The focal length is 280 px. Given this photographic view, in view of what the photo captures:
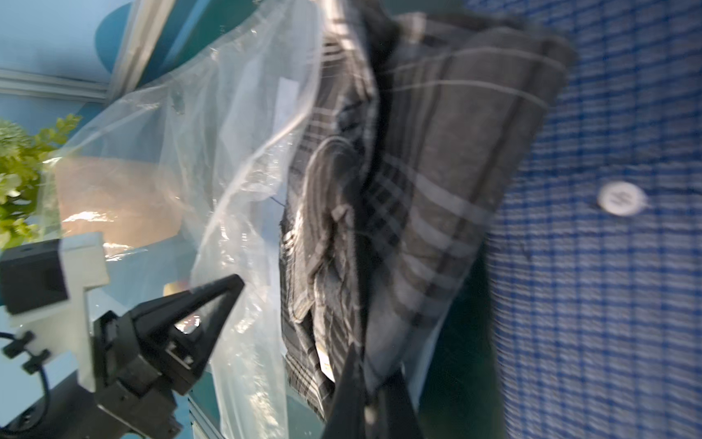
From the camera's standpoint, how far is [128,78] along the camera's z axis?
51.0cm

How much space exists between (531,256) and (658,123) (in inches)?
2.46

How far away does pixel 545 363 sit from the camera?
0.134 metres

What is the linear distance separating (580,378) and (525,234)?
0.063m

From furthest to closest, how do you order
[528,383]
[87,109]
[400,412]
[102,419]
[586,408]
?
[87,109]
[102,419]
[528,383]
[586,408]
[400,412]

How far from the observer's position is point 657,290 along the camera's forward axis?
3.96 inches

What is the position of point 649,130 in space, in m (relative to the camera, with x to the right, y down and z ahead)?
(0.107, -0.030, 0.095)

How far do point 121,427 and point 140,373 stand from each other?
4.6cm

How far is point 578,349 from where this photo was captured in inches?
4.79

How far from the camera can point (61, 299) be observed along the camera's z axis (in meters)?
0.180

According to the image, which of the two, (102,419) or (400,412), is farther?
(102,419)

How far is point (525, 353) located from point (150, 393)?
233 millimetres

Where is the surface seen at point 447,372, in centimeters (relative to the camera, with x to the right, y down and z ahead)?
(6.9, 10.0, 19.9)

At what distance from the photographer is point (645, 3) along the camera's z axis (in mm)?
91

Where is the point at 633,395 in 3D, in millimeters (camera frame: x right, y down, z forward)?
(114, 66, 111)

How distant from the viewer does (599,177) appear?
10.5cm

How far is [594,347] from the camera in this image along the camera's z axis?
118 mm

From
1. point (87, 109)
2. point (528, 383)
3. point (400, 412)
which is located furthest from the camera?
point (87, 109)

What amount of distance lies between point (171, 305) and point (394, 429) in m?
0.219

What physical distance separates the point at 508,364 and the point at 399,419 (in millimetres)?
118

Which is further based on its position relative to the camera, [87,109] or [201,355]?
[87,109]

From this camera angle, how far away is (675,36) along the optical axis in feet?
0.287

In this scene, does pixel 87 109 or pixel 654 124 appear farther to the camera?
pixel 87 109
